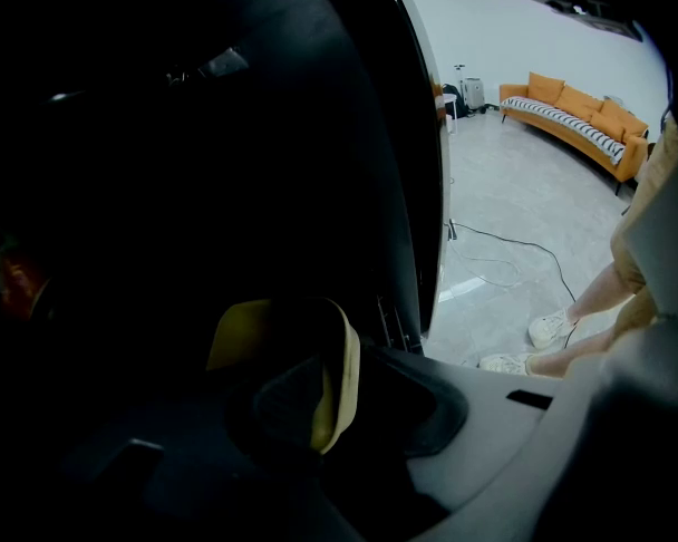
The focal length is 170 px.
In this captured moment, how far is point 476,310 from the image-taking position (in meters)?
0.679

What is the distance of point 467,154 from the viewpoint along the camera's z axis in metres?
1.231

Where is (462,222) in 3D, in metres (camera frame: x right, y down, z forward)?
(0.807, -0.313, 0.937)

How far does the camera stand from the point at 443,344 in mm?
684

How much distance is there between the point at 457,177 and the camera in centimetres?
113.7

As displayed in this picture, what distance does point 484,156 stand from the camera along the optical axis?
3.685 feet

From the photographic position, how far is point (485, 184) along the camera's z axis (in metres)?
0.983

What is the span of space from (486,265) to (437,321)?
16.56 inches

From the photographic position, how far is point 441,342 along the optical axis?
0.691 m

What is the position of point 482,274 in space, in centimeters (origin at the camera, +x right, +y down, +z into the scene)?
(75.8, 2.7, 73.9)

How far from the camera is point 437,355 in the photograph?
674 mm

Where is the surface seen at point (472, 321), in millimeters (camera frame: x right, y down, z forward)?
(630, 246, 666)

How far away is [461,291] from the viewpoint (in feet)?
2.482

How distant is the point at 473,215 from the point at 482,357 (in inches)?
34.25
